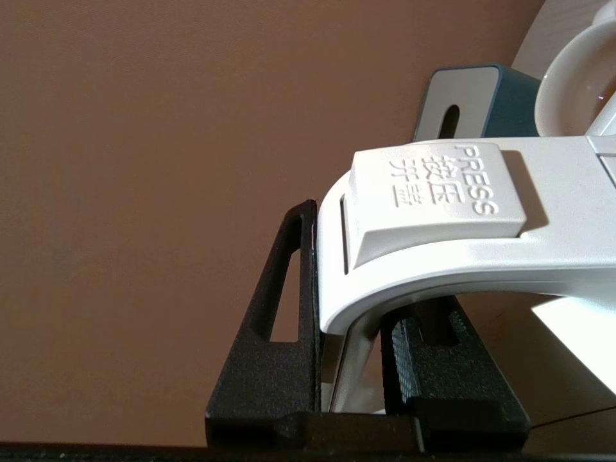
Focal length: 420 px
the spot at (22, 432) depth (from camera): 480 millimeters.
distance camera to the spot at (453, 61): 483 millimeters.
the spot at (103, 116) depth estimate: 408 millimeters.
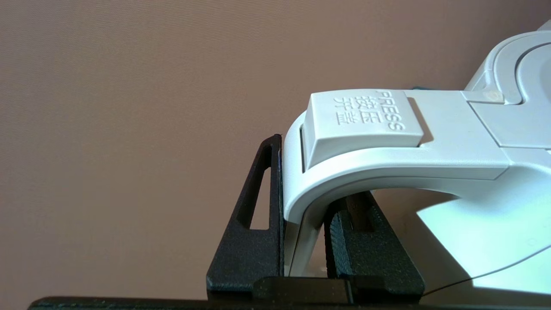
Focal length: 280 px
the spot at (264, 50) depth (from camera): 342 millimeters.
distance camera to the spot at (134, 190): 368 millimeters.
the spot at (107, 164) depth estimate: 349 millimeters.
